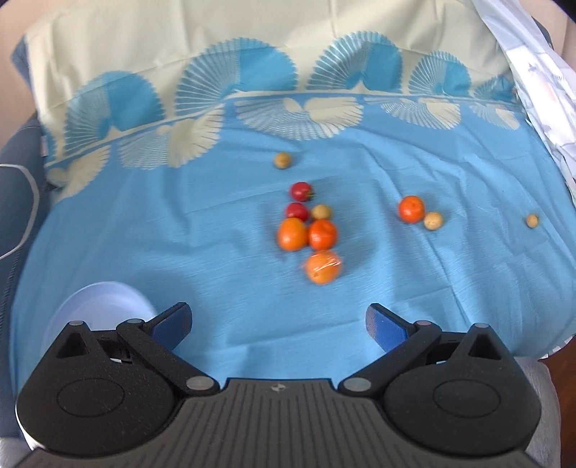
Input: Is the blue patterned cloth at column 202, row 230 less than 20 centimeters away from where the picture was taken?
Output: no
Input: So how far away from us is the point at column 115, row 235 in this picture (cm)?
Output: Around 35.7 centimeters.
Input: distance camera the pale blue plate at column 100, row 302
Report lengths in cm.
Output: I'd estimate 28.3 centimeters.
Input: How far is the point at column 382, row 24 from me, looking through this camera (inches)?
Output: That's 16.5 inches.
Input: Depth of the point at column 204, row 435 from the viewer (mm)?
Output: That's 40 millimeters.
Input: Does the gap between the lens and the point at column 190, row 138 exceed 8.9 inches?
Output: yes
